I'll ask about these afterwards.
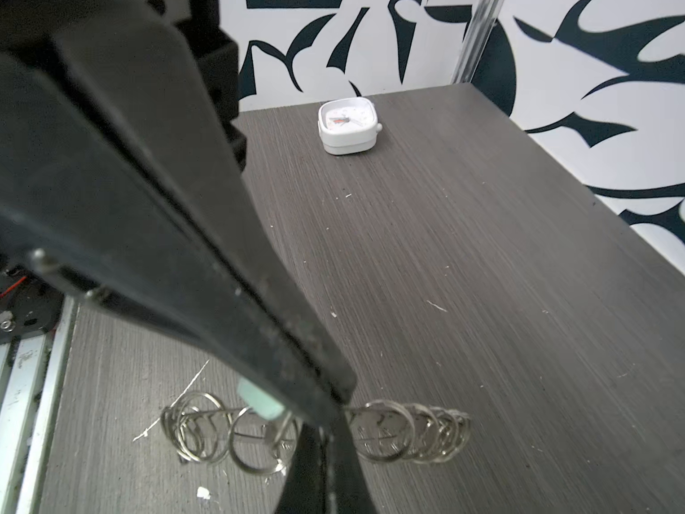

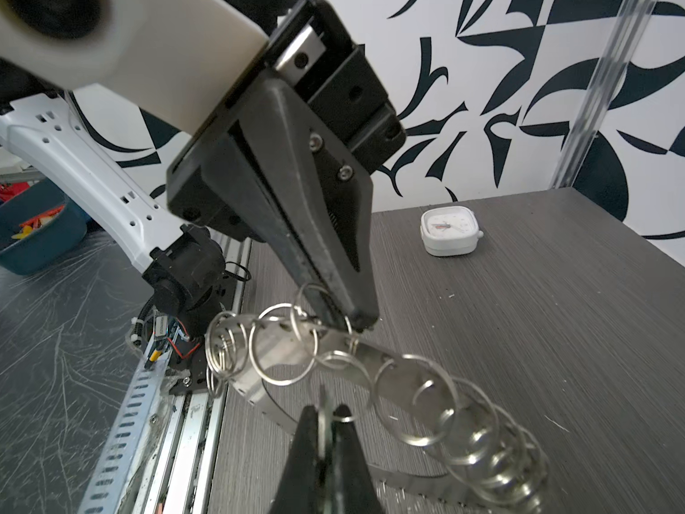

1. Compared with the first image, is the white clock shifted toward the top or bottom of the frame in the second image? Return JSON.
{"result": "bottom"}
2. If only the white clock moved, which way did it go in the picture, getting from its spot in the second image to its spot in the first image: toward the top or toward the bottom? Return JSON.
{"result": "toward the top"}
